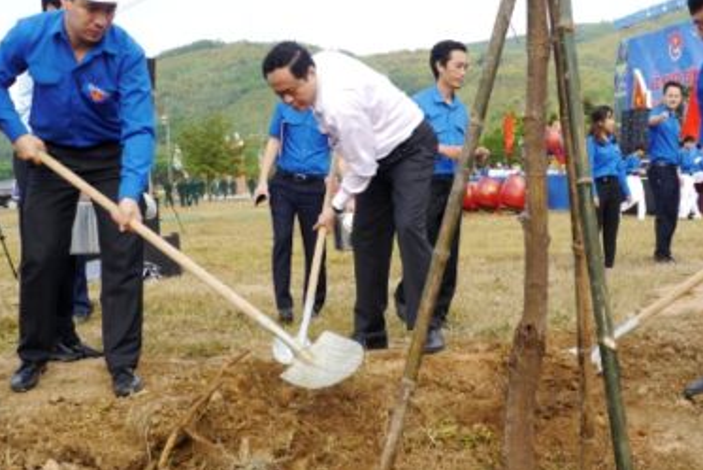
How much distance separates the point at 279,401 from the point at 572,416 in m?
1.11

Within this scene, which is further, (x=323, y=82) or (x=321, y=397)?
(x=323, y=82)

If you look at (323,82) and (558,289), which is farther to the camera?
(558,289)

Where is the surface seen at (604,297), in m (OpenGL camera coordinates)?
(0.64, -0.16, -2.42)

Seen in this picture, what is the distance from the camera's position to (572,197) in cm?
251

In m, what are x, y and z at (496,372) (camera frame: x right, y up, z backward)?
(0.59, -0.56, -3.86)

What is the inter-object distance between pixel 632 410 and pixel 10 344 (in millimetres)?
3355

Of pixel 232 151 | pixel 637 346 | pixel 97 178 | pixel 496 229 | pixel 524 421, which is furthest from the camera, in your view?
pixel 232 151

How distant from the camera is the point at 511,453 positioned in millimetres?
2758

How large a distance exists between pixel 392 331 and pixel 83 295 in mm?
2129

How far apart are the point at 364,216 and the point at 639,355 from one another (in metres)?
1.51

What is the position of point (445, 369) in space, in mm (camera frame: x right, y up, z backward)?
(384, -549, -3851)

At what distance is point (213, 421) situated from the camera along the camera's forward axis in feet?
10.7

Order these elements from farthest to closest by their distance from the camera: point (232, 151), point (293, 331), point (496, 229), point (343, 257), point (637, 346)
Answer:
point (232, 151), point (496, 229), point (343, 257), point (293, 331), point (637, 346)

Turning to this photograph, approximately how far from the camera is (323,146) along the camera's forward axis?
6.31m

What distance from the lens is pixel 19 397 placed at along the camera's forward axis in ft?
12.7

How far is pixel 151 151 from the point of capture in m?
3.84

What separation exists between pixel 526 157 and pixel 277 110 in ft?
13.4

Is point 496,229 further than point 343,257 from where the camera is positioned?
Yes

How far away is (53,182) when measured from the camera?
396cm

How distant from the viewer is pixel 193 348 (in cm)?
493

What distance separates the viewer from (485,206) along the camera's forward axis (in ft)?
64.7

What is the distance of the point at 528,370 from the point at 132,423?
1413 mm
